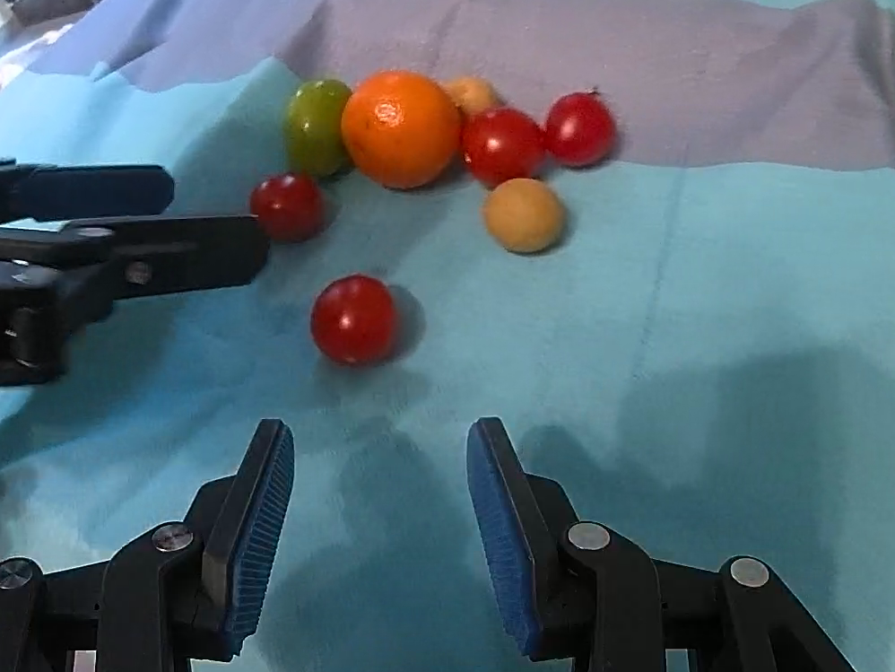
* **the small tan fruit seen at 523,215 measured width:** 1.0 in
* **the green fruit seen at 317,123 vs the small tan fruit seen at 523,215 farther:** the green fruit
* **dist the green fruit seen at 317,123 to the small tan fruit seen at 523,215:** 3.6 in
